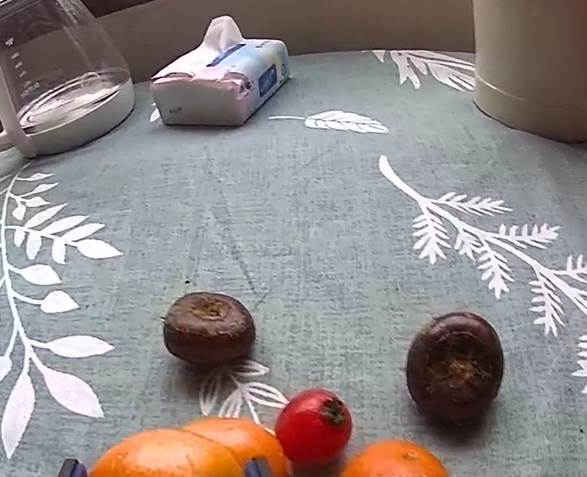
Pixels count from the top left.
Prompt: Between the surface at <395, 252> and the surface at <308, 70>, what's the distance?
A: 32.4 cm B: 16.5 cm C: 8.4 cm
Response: A

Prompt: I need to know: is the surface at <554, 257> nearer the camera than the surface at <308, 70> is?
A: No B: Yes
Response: B

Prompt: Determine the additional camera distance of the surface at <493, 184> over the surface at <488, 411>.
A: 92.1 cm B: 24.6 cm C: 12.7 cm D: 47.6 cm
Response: C

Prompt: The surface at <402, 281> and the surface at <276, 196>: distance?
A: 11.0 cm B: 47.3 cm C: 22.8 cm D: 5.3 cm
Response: A

